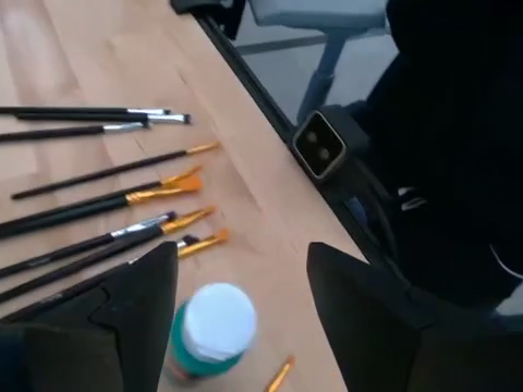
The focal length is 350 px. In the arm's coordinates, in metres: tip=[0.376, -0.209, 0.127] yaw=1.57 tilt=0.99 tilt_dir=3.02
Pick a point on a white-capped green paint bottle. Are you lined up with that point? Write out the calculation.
White-capped green paint bottle: pixel (210, 329)
Where the gripper would land if lowered straight down: (226, 297)
Offset right in the picture ≈ -0.006 m
Offset up in the picture ≈ -0.013 m
Picture right, in the arm's axes = (cos(yaw), sin(yaw)) = (cos(1.57), sin(1.57)) = (0.001, 1.000)
Picture up, in the arm's axes = (-sin(yaw), cos(yaw)) = (-1.000, 0.001)
Move = offset right * picture right + offset up * picture up = -0.006 * (0.001, 1.000) + (-0.013) * (-1.000, 0.001) = (0.013, -0.006) m
Goal = tip + move = (0.376, -0.209) + (0.013, -0.006) = (0.389, -0.215) m
Length of the move = sqrt(0.013^2 + (-0.006)^2) = 0.014 m
Lined up (within 0.02 m)? 0.014 < 0.02, so yes
